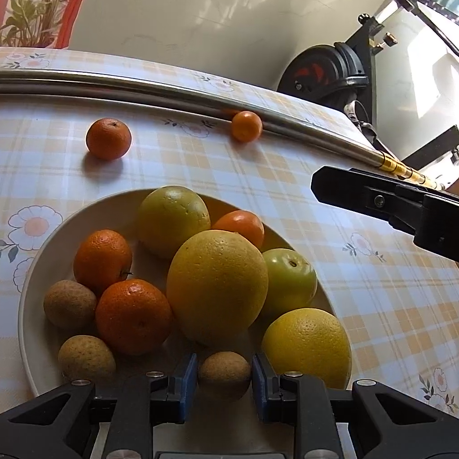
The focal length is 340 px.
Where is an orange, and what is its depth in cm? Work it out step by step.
Location: (132, 309)
Endpoints: (121, 282), (146, 352)
Span in pixels = sqrt((146 - 121)^2 + (352 - 282)^2) = 74 px
Actual span ≈ 3.7 cm
Distance from the camera = focal length * actual span / span in pixels = 340 * 3.7 / 74 = 17.0 cm
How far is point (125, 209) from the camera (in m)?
0.208
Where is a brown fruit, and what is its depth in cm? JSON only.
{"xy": [107, 137], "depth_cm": 23.7}
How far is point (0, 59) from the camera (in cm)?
28.4
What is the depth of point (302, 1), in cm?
108.1
